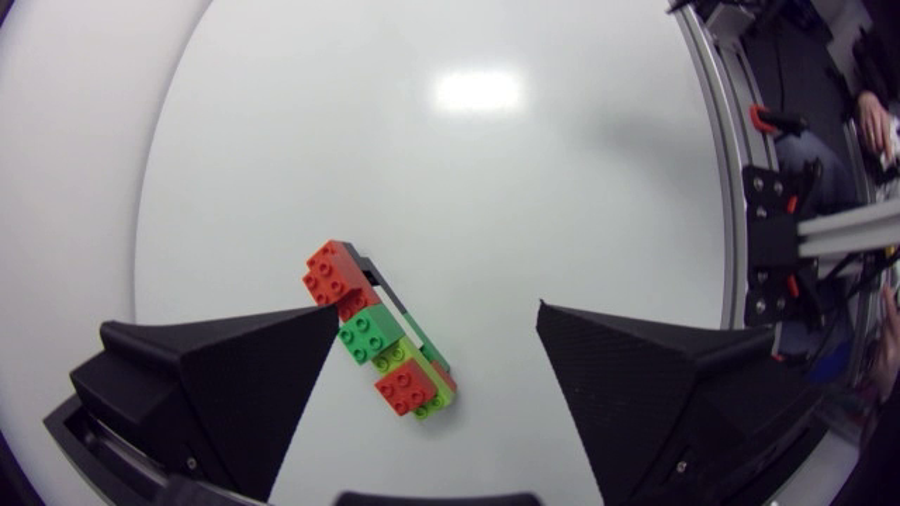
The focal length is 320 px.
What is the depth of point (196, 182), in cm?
36.3
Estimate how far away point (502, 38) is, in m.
0.299
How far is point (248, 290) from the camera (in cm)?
32.3
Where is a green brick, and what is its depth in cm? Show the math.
Pixel: (370, 331)
Edge pixels: (356, 313), (381, 349)
Apparent size = √((381 − 356)² + (349 − 313)²) = 44 px
Physical size ≈ 3.0 cm
Distance = focal length × physical size / apparent size = 320 × 3.0 / 44 = 21.8 cm
